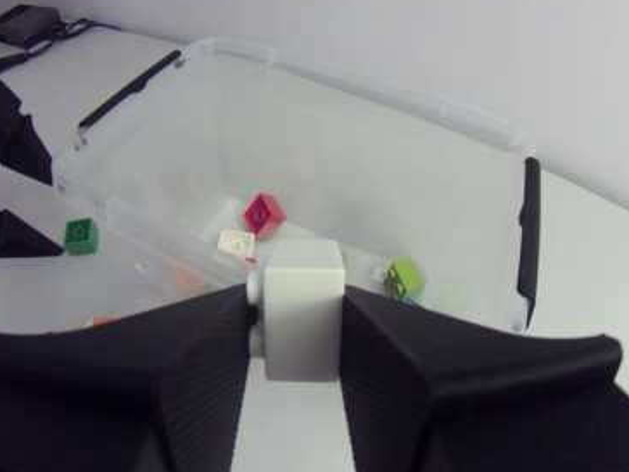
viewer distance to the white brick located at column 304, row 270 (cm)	9.3
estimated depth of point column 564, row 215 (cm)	43.9
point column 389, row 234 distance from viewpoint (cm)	35.8
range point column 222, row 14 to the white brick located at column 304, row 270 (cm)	61.2
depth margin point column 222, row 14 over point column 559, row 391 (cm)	51.6
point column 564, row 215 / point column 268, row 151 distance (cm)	38.2
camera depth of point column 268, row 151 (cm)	34.9
